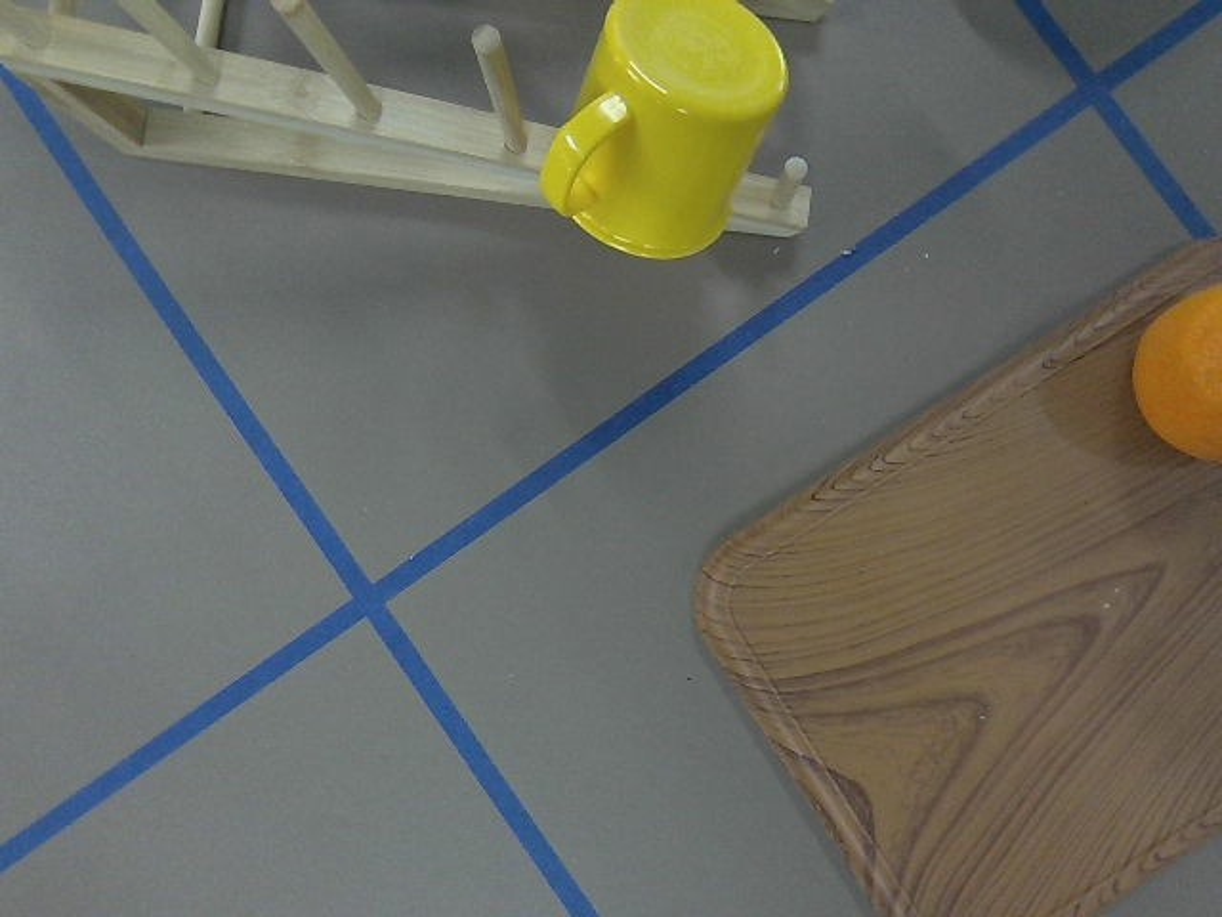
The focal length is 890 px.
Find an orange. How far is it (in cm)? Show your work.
Location: (1184, 373)
Edges: (1176, 302), (1176, 449)
Size in pixels = 449 − 302 = 147 px
True size ≈ 5.9 cm
Depth = focal length × true size ÷ size in pixels = 890 × 5.9 ÷ 147 = 35.7 cm
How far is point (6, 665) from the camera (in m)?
0.398
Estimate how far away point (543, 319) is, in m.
0.401
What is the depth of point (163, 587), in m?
0.399
